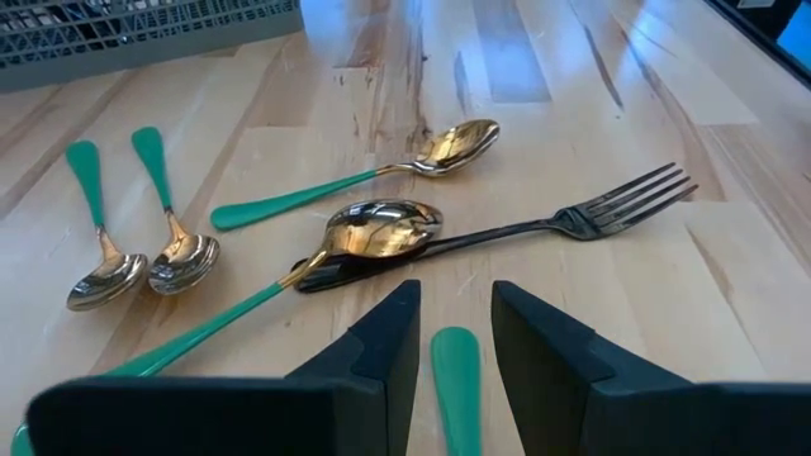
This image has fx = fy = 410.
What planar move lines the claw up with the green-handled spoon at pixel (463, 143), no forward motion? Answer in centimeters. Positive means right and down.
[2.2, -2.1]

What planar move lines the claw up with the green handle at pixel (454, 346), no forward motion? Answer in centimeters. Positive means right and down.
[0.9, 4.9]

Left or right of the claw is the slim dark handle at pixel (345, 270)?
left

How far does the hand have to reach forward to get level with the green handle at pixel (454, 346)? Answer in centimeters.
4.9

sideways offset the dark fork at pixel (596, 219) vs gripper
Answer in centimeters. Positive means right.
8.8

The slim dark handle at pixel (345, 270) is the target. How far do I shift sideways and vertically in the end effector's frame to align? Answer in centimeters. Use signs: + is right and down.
[-4.1, 3.0]

